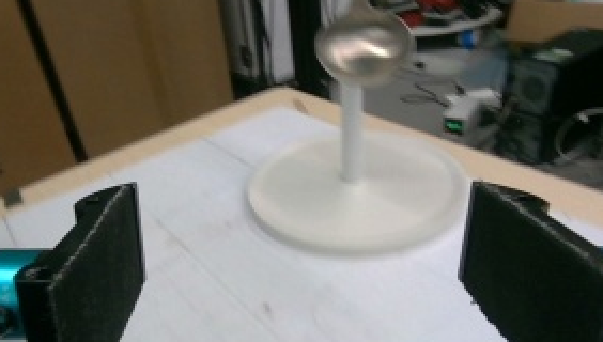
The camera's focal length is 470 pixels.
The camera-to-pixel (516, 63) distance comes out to 5ft.
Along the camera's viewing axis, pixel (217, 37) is 7ft out.
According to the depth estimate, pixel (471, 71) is 8ft from the camera.
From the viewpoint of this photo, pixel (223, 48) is 7ft away.
